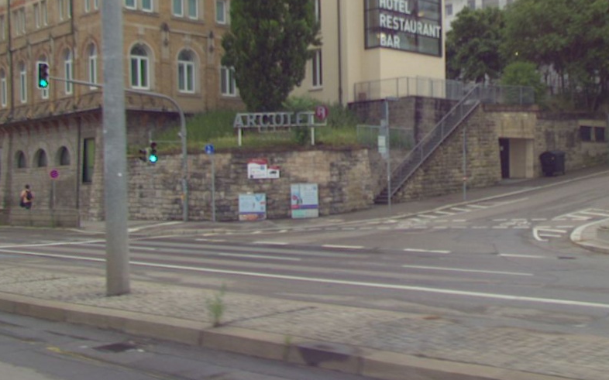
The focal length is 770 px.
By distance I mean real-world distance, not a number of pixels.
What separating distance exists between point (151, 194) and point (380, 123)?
11.9m

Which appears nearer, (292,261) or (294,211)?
(292,261)

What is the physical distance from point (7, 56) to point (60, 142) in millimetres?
8748

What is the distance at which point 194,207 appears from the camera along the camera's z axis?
3430 cm

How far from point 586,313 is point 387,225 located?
61.7 feet

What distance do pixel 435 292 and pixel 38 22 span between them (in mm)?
40060

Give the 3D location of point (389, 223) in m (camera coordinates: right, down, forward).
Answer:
(3.25, 1.22, 29.09)

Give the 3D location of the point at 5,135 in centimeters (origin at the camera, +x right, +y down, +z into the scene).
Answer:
(-1804, -325, 4832)

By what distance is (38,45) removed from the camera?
45534 mm

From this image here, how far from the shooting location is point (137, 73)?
46.7 m

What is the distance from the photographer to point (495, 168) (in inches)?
1609

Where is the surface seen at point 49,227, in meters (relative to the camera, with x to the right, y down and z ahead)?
(-11.19, 1.59, 35.17)

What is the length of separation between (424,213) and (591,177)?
14.3 metres

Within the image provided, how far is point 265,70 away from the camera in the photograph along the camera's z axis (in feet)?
120

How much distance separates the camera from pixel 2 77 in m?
50.2

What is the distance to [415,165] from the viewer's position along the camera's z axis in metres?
36.9

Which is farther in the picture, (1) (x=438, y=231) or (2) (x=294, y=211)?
(2) (x=294, y=211)

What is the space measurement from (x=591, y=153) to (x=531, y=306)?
4118 cm

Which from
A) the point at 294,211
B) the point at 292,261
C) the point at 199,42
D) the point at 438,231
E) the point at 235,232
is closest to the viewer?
the point at 292,261

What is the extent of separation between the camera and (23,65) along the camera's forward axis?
47993 mm

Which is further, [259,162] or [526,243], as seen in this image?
[259,162]

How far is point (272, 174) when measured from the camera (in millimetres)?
32661

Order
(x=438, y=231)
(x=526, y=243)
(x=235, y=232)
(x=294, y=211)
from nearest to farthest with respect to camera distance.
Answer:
(x=526, y=243)
(x=438, y=231)
(x=235, y=232)
(x=294, y=211)
